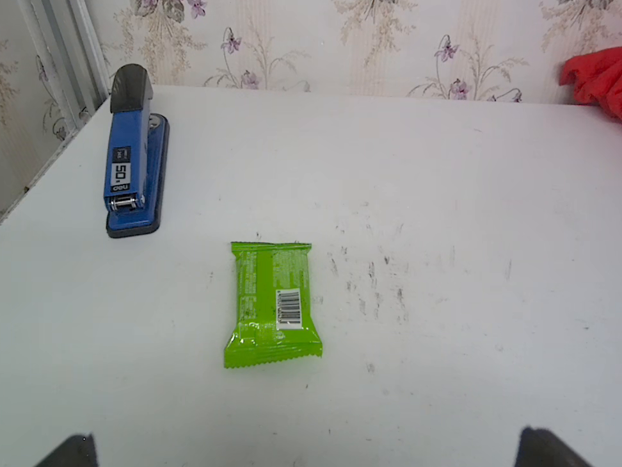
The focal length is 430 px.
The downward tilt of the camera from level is 44 degrees.
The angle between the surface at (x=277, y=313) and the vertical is 87 degrees.
